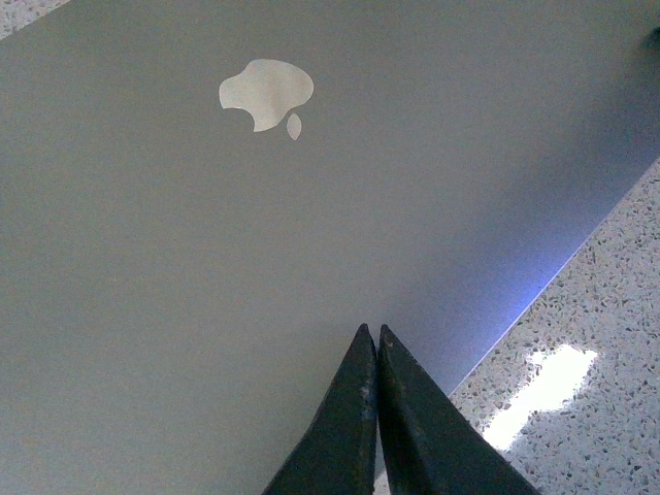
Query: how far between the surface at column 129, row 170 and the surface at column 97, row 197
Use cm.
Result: 1.4
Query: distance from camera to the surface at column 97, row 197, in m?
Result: 0.137
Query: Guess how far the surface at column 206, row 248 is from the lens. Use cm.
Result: 12.4
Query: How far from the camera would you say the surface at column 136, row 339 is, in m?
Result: 0.115
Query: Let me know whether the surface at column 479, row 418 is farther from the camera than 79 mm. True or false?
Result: true
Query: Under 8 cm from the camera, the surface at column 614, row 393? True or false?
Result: false
